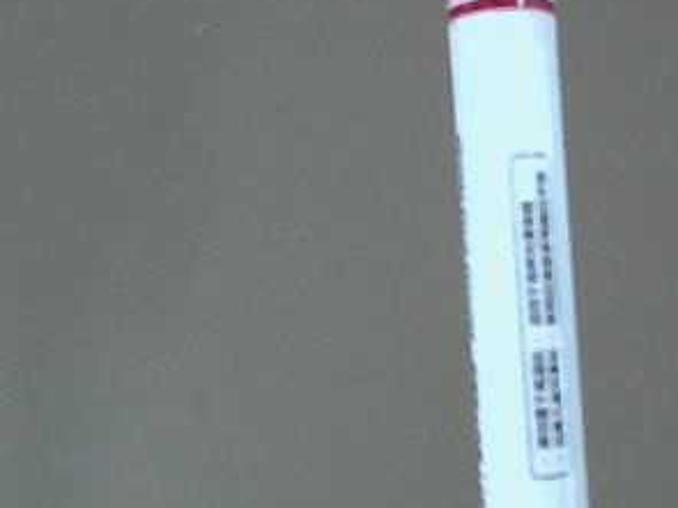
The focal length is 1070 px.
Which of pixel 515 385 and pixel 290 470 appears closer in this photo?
pixel 515 385

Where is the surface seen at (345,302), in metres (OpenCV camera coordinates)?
(0.002, 0.014, 0.309)

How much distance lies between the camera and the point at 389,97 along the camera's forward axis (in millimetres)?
304

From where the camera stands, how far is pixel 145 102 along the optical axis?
0.320 metres

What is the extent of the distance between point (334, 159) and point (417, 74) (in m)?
0.034

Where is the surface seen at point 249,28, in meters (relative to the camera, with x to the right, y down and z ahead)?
(-0.025, -0.065, 0.312)

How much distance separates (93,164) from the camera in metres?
0.324

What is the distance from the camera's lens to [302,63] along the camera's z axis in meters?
0.309

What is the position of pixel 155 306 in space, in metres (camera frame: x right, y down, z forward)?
(-0.053, 0.015, 0.322)

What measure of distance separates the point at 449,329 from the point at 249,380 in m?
0.060

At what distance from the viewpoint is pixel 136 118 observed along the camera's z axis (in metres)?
0.320

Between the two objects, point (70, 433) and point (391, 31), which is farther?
point (70, 433)

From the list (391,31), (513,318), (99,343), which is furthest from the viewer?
(99,343)

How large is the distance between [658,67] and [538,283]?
0.169 metres

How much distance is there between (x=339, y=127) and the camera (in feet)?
1.008

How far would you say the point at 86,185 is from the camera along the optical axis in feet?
1.066

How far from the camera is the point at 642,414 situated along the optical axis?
292mm

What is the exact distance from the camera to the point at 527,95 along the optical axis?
0.453ft

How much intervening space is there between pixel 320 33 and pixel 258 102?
2.7 cm

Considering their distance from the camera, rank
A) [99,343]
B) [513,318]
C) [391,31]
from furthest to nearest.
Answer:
[99,343], [391,31], [513,318]

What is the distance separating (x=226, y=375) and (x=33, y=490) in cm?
6.8

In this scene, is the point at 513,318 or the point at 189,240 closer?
the point at 513,318

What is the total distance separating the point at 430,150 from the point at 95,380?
120 millimetres
